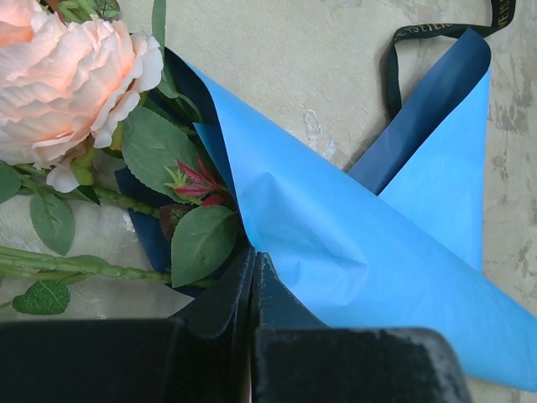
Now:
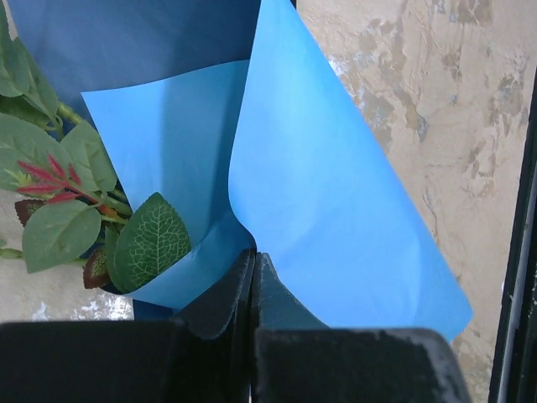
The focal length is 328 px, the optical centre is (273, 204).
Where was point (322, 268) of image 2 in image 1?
hidden
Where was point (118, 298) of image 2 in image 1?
hidden
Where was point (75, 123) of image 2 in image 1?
moved
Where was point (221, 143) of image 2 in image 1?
hidden
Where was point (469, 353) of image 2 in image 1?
out of view
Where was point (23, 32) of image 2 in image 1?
hidden
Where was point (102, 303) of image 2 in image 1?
hidden
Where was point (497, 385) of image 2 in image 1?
out of view
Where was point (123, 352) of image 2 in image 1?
on the gripper
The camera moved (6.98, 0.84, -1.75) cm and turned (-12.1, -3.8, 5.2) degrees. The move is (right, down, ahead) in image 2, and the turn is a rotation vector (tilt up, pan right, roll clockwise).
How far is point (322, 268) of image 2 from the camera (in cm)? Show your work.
Same point in image 1: hidden, so can't triangulate
Depth ≈ 17.1 cm
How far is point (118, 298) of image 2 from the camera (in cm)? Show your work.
Same point in image 1: hidden, so can't triangulate
Depth ≈ 21.9 cm
